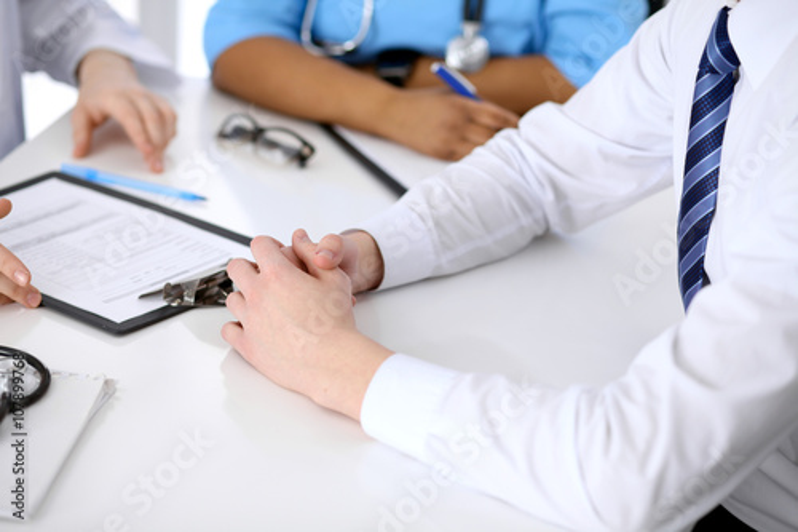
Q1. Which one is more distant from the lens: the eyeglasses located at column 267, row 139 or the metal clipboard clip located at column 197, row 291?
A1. The eyeglasses

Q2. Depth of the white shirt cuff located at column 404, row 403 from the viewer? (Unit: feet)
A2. 3 ft

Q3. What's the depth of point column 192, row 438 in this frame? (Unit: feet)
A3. 3 ft

